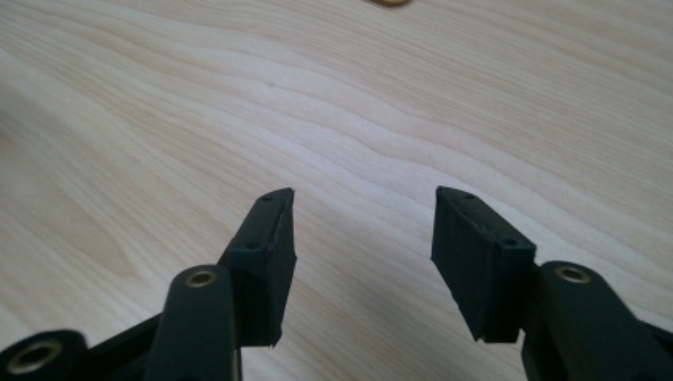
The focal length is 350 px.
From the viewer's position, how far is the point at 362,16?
0.203m

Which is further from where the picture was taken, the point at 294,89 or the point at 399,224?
the point at 294,89

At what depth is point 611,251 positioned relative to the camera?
0.144 meters

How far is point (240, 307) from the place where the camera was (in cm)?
7.3

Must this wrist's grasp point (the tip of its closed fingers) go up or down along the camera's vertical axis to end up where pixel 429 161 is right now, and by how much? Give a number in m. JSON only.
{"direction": "up", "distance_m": 0.020}

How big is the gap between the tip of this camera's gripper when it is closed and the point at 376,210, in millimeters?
44

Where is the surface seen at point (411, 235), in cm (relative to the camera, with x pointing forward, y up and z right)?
(15.0, -2.0, 3.3)

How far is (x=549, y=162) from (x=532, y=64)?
0.060m

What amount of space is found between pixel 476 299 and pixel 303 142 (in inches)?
4.55

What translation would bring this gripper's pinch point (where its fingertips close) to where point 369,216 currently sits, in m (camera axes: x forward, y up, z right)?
(0.042, -0.005, 0.006)

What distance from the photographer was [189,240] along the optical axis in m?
0.153

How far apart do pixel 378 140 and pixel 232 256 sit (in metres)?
0.114

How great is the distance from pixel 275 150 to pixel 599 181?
0.152 m

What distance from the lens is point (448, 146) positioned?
0.546 ft

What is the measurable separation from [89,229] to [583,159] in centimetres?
23.2

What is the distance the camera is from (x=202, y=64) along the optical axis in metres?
0.193

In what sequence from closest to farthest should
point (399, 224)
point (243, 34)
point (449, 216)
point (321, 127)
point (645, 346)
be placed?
point (645, 346) < point (449, 216) < point (399, 224) < point (321, 127) < point (243, 34)

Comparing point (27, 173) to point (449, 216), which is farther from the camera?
point (27, 173)

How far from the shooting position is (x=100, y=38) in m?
0.204

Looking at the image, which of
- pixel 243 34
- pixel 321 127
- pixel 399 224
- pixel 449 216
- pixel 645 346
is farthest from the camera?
pixel 243 34

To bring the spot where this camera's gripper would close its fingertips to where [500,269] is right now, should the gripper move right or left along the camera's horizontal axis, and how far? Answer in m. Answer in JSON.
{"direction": "right", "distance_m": 0.025}

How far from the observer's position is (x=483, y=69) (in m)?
0.185

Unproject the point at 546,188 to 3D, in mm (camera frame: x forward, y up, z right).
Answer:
(156, 1, 96)

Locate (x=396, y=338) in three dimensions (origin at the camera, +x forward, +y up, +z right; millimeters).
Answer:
(134, -58, 23)

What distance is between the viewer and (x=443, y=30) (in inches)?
7.74

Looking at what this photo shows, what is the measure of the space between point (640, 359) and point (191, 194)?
0.525 ft

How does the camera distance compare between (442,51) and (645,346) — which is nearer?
(645,346)
